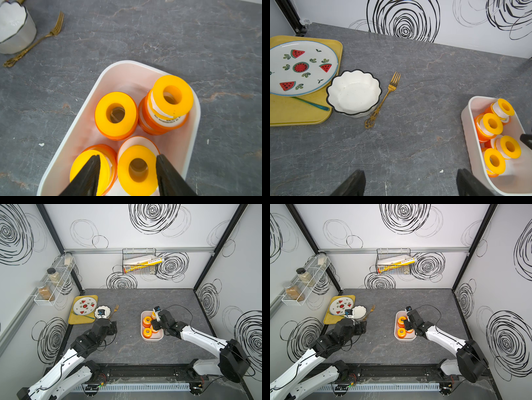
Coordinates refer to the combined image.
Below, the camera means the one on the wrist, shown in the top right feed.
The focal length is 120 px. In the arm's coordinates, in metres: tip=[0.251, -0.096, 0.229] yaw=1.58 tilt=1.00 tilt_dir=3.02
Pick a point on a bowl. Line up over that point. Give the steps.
Bowl: at (353, 93)
Going straight down, the gripper lands at: (391, 177)
Error right in the picture ≈ -0.130 m
Error up in the picture ≈ 0.207 m
Picture right, in the arm's axes = (cos(yaw), sin(yaw)) = (cos(1.58), sin(1.58)) = (-0.009, 1.000)
Picture up, in the arm's axes = (-sin(yaw), cos(yaw)) = (-1.000, -0.009)
Move = error right × picture right + error up × picture up = -0.130 × (-0.009, 1.000) + 0.207 × (-1.000, -0.009) = (-0.206, -0.132) m
New position = tip + move = (0.251, -0.096) + (-0.206, -0.132) = (0.045, -0.228) m
Length of the move = √((-0.206)² + (-0.132)²) = 0.245 m
Lined up to begin with (within 0.02 m)? 0.245 ≥ 0.02, so no
